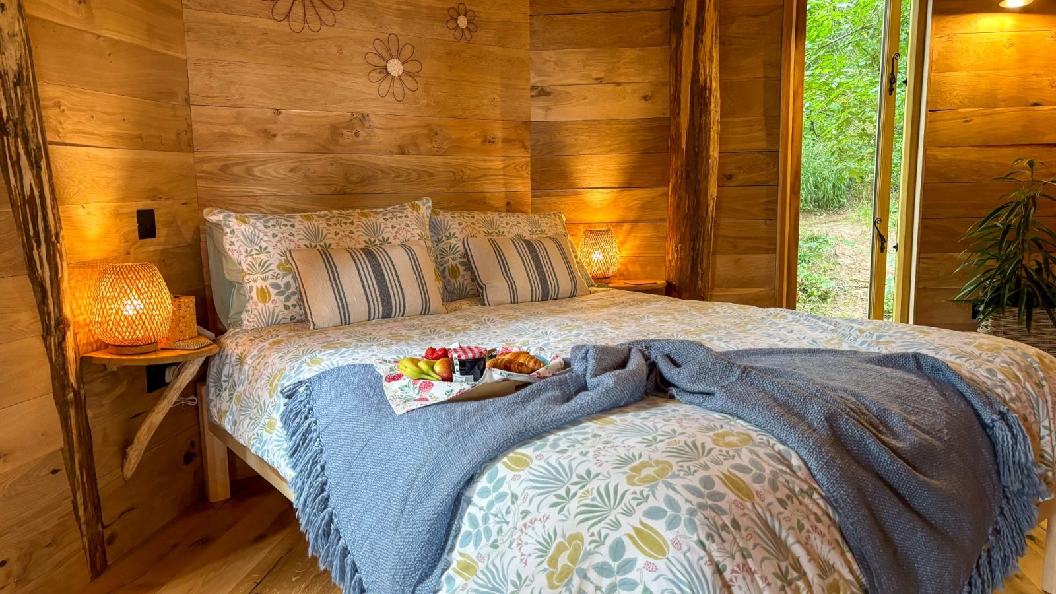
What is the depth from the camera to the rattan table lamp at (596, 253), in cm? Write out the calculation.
Edges: (599, 228), (599, 279)
True span parallel to the image plane ≈ 25.8 cm
Span in the image = 279 − 228 = 51 px
Focal length ≈ 730 px
Depth = focal length × true span ÷ span in the image = 730 × 25.8 ÷ 51 = 369.3 cm
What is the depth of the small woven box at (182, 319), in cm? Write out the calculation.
Edges: (179, 295), (179, 340)
True span parallel to the image plane ≈ 14.9 cm
Span in the image = 340 − 295 = 45 px
Depth = focal length × true span ÷ span in the image = 730 × 14.9 ÷ 45 = 241.7 cm
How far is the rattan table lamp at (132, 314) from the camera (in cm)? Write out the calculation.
Edges: (132, 263), (132, 354)
True span parallel to the image plane ≈ 27.3 cm
Span in the image = 354 − 263 = 91 px
Depth = focal length × true span ÷ span in the image = 730 × 27.3 ÷ 91 = 219.0 cm
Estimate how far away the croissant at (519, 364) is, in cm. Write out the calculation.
Edges: (491, 358), (544, 365)
True span parallel to the image plane ≈ 12.3 cm
Span in the image = √((544 − 491)² + (365 − 358)²) = 53 px
Depth = focal length × true span ÷ span in the image = 730 × 12.3 ÷ 53 = 169.4 cm
